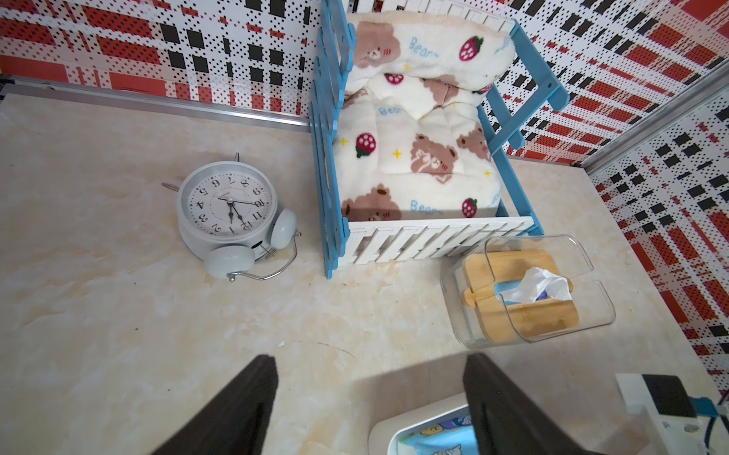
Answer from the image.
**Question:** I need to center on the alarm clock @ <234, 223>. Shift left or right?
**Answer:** It's left for the alarm clock @ <234, 223>.

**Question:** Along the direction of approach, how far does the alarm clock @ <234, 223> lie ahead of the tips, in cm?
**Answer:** 19.7 centimeters along the approach axis.

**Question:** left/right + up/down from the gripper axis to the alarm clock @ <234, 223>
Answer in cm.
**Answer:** Shift 15.2 centimeters left and 4.1 centimeters down.

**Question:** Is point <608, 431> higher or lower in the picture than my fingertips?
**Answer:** Point <608, 431> is lower in the picture.

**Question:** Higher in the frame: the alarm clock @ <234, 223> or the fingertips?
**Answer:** In the frame, the alarm clock @ <234, 223> appears higher than the fingertips.

